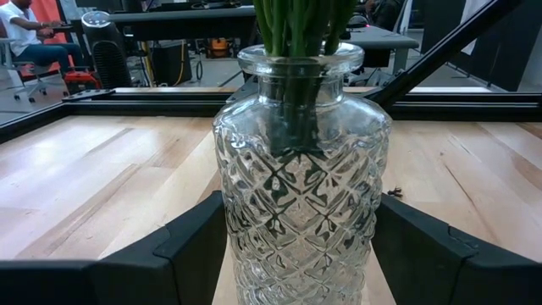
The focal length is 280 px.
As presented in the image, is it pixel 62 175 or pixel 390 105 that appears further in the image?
pixel 390 105

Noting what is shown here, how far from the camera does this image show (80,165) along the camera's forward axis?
301 mm

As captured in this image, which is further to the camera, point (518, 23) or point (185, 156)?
point (518, 23)

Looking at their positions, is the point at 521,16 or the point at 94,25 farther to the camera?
the point at 521,16

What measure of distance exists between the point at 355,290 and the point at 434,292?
0.117 feet

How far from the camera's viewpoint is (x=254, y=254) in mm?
87

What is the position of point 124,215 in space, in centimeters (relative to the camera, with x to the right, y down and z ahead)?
(-12.2, 4.9, 22.3)

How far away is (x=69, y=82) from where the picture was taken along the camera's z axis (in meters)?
3.47

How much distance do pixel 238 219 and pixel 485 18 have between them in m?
0.35

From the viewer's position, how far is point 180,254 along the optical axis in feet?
0.20

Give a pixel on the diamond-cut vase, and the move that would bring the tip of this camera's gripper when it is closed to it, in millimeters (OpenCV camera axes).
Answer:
[301, 177], offset (-3, -13, -37)

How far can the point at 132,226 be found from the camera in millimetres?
211

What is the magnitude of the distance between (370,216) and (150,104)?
0.43 m

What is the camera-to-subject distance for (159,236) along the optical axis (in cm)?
6.8

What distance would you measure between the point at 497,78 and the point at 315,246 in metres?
4.06

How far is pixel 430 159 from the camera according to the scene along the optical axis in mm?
280

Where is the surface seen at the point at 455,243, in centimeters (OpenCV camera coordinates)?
(4.3, 2.1, 6.5)

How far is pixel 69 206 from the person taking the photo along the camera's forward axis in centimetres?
23.6
